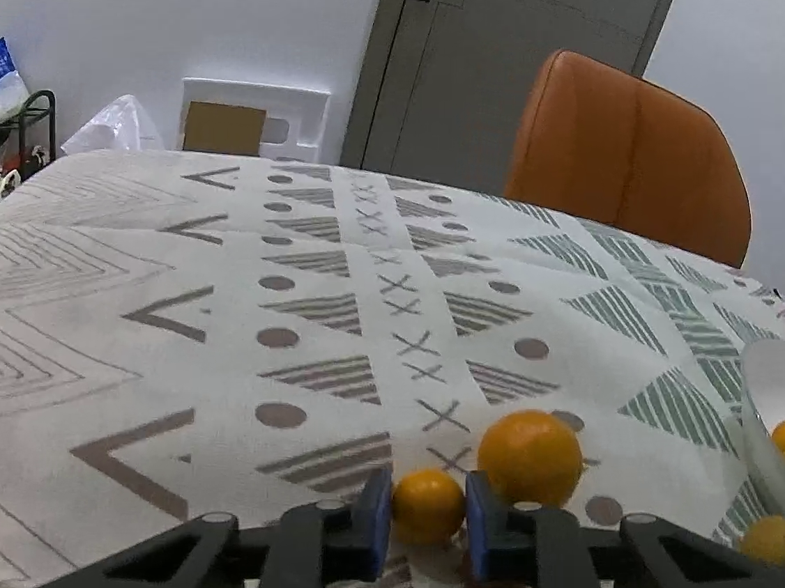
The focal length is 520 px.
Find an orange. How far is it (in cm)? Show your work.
Location: (531, 457)
Opposite edges: (477, 454), (582, 460)
Size in the image = √((582 − 477)² + (460 − 454)²) = 105 px
Actual size ≈ 3.7 cm
Distance = focal length × actual size / size in the image = 520 × 3.7 / 105 = 18.3 cm
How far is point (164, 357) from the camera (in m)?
0.192
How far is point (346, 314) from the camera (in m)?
0.246
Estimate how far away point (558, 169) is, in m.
0.616
